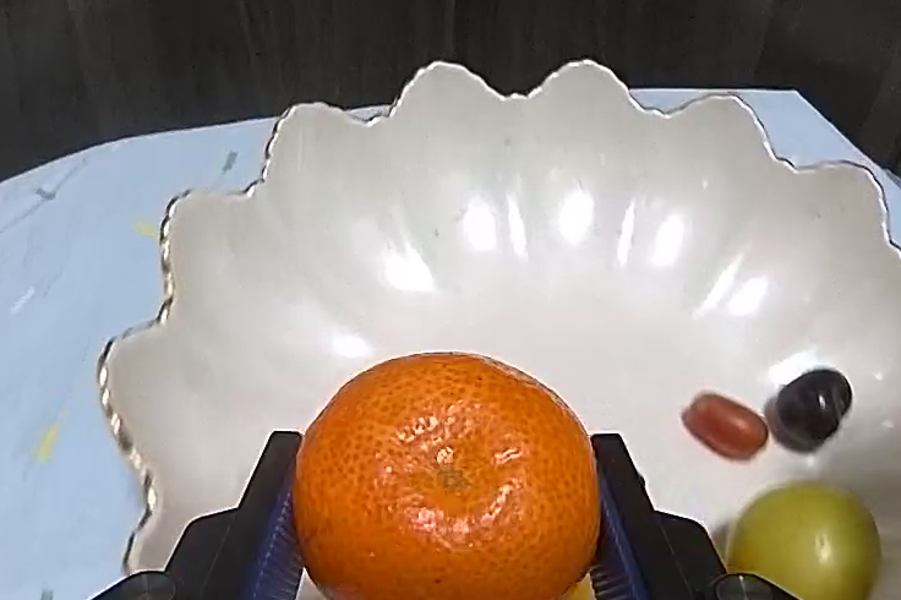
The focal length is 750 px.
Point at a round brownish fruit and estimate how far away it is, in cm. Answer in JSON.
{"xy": [442, 491], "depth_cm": 9.0}
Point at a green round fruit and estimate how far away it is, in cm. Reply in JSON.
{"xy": [809, 541], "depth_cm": 17.7}
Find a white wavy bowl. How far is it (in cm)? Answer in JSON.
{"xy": [599, 243], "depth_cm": 30.4}
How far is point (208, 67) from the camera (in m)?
0.471
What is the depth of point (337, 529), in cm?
9.2
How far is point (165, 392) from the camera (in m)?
0.196
